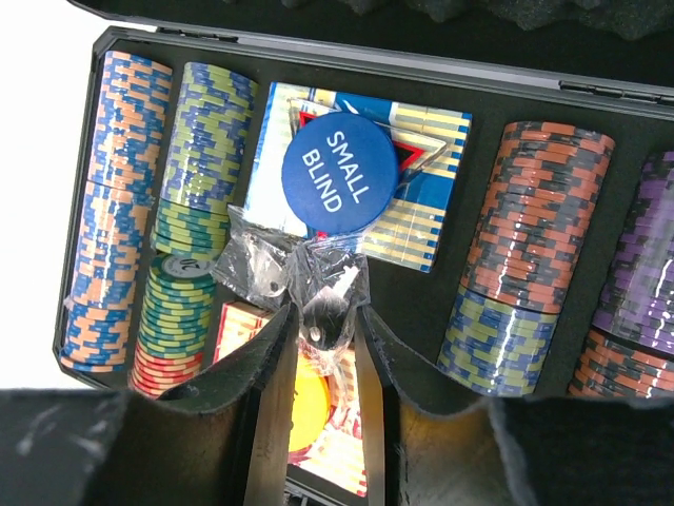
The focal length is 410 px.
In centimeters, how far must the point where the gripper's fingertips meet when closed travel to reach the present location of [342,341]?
1.3

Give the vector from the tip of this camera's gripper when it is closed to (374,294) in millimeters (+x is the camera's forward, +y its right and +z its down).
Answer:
(36, 20, -3)

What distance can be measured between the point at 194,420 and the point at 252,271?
0.155 metres

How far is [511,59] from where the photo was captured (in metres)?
0.154

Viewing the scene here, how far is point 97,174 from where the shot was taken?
21.3 centimetres

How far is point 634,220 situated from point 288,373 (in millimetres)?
133

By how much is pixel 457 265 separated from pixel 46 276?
32.3cm

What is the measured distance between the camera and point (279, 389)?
92mm

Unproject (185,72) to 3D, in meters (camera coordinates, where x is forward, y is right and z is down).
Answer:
(0.194, -0.071, -0.087)

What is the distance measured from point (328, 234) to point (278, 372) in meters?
0.089

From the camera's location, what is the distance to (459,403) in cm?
6.5

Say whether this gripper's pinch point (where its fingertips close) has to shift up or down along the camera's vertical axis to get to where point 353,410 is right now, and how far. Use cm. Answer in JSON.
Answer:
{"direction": "down", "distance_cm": 4.8}

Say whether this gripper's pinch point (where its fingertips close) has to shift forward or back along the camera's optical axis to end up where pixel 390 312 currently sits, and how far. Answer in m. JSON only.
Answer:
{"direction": "forward", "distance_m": 0.034}

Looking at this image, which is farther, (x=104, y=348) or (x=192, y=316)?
(x=104, y=348)

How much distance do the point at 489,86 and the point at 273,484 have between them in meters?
0.156

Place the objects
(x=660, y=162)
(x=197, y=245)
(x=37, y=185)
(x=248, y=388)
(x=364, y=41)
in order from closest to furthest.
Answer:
(x=248, y=388), (x=660, y=162), (x=364, y=41), (x=197, y=245), (x=37, y=185)

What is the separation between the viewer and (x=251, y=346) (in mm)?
102

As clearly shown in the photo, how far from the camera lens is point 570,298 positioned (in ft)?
0.522

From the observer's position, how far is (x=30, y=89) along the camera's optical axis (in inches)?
12.47

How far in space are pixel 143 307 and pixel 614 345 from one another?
21.2cm

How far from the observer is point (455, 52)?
0.524ft

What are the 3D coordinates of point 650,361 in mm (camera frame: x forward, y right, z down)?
(140, 108, 36)

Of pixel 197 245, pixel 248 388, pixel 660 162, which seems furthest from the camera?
pixel 197 245

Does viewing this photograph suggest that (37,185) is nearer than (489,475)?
No

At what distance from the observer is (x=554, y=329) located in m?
0.160

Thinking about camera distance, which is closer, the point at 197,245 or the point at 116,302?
the point at 197,245

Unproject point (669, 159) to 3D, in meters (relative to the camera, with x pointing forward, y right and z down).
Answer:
(0.139, 0.114, -0.033)
